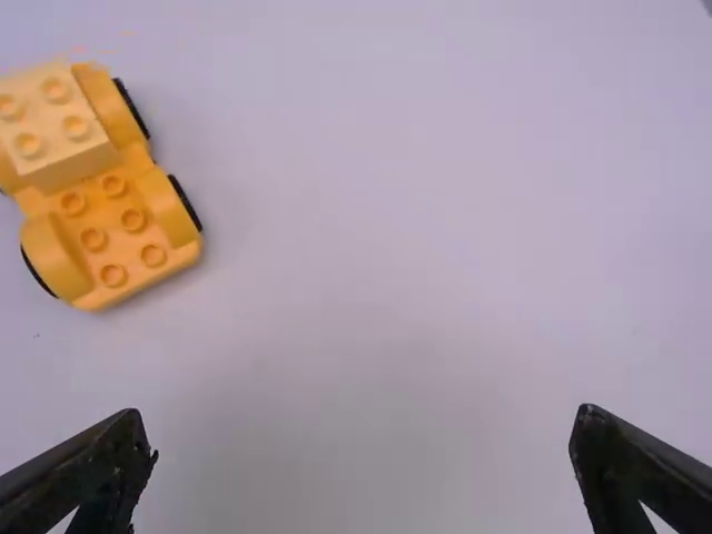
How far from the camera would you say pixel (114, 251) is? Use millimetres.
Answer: About 165 millimetres.
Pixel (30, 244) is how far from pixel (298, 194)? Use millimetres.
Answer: Roughly 106 millimetres.
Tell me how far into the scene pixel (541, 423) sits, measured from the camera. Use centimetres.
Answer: Maybe 21.0 centimetres.
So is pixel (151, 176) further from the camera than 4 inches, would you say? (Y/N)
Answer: Y.
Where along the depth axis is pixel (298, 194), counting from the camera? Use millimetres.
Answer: The depth is 206 millimetres.
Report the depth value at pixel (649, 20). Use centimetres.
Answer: The camera is 27.7 centimetres from pixel (649, 20).
